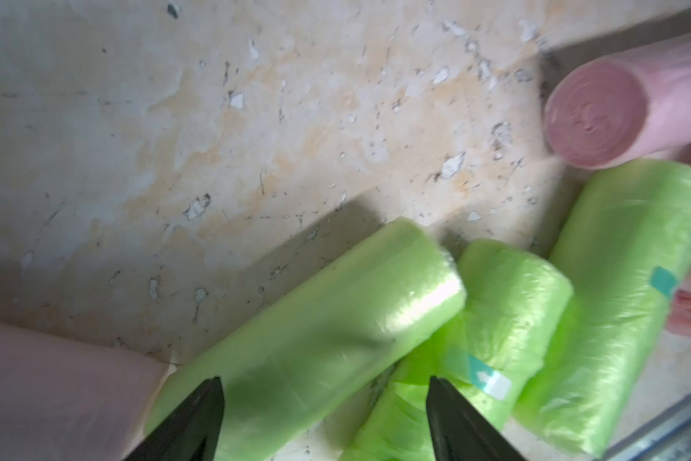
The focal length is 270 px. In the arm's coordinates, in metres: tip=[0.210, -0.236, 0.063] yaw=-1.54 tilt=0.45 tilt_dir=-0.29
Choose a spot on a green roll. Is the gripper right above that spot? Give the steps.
Green roll: at (312, 323)
Spot straight below the gripper: (327, 380)
Error right in the image ~ -0.005 m
Error up in the image ~ 0.019 m
Image right, in the arm's axes = (cos(yaw), sin(yaw)) = (cos(-1.54), sin(-1.54)) = (0.031, -1.000)
Image up, in the arm's axes = (-sin(yaw), cos(yaw)) = (1.000, 0.031)
Move = error right * image right + error up * image up = -0.005 * (0.031, -1.000) + 0.019 * (1.000, 0.031) = (0.019, 0.006) m
New position = tip + move = (0.210, -0.236) + (0.019, 0.006) = (0.229, -0.230) m
Distance to move = sqrt(0.019**2 + 0.006**2) = 0.01992 m
Lined up (within 0.02 m)? 0.01992 < 0.02, so yes
